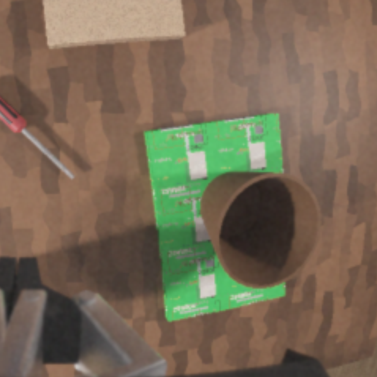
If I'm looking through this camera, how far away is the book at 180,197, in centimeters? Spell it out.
thirty-seven centimetres
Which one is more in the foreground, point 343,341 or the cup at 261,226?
the cup at 261,226
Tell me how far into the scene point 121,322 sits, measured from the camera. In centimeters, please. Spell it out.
ten centimetres
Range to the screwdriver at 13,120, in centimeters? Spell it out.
thirty-two centimetres
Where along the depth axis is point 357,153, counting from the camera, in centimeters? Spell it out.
forty-two centimetres
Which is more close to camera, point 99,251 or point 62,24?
point 62,24
